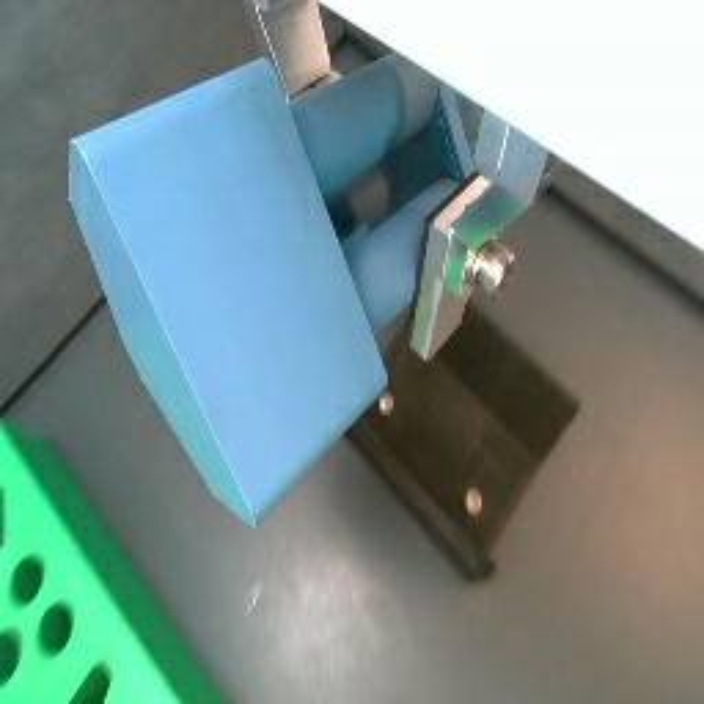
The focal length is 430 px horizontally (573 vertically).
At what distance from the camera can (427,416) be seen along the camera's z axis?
30.4 cm

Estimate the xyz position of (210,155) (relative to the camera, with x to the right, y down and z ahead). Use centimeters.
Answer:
(-2.8, -3.2, 9.2)

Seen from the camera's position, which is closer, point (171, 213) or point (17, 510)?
point (171, 213)

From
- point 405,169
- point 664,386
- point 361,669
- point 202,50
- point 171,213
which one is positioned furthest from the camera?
point 202,50

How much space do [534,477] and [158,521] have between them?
264mm

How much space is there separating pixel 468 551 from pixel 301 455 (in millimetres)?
152

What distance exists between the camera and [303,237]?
102 millimetres

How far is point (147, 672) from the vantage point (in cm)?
23.6

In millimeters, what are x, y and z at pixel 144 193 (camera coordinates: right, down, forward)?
(-39, -24, 85)

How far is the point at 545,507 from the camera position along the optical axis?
28.3 cm

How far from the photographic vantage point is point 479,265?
0.112 meters

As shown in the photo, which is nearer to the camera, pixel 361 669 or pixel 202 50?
pixel 361 669

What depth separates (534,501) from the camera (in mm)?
285

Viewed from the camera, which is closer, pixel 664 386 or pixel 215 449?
pixel 215 449

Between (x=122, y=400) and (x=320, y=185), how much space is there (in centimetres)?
29.0

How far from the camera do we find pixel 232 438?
0.091m

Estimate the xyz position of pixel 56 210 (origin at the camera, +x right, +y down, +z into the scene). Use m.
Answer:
(-0.231, -0.087, 0.343)

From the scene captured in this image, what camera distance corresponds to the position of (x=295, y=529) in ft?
0.978

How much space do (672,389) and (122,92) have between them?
451mm

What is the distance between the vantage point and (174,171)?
0.088m

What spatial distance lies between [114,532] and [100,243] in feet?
0.869

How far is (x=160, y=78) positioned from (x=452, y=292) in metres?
0.342

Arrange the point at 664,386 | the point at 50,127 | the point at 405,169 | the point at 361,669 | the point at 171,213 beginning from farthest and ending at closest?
the point at 50,127 > the point at 664,386 > the point at 361,669 > the point at 405,169 > the point at 171,213
